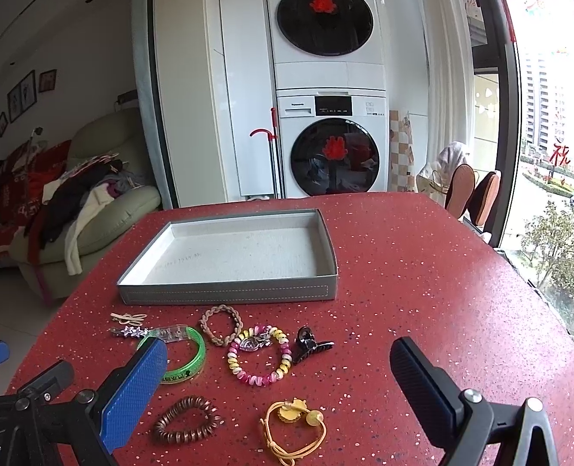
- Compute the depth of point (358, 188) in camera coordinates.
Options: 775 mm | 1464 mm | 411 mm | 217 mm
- 1464 mm
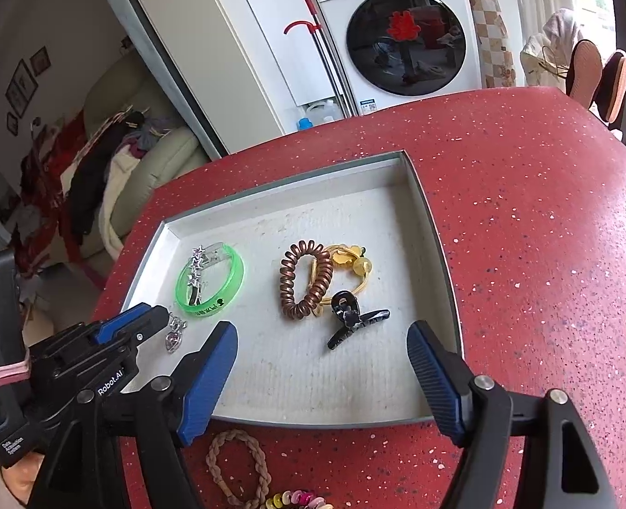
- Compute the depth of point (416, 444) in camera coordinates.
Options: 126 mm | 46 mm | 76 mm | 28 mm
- 126 mm
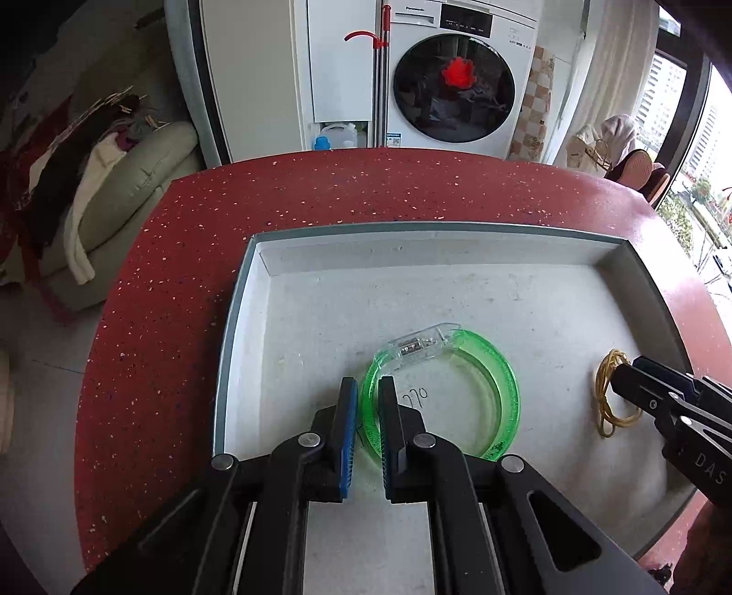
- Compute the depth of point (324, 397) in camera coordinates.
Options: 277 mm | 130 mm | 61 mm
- 130 mm
